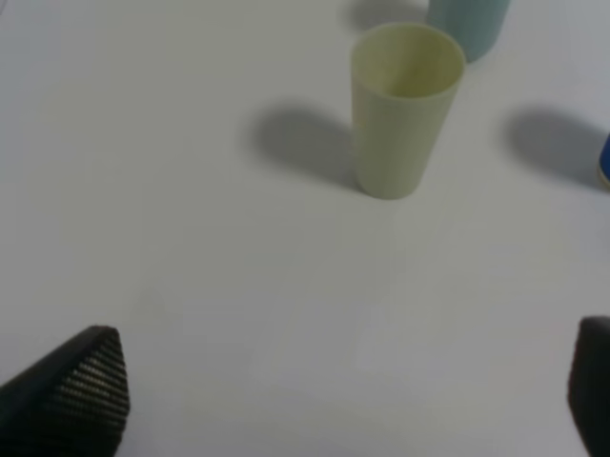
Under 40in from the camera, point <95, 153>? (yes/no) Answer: Yes
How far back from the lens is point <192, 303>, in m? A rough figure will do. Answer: 0.32m
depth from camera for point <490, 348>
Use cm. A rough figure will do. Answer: 31cm
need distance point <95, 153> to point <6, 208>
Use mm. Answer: 67mm
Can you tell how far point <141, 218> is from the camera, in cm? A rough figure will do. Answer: 36cm
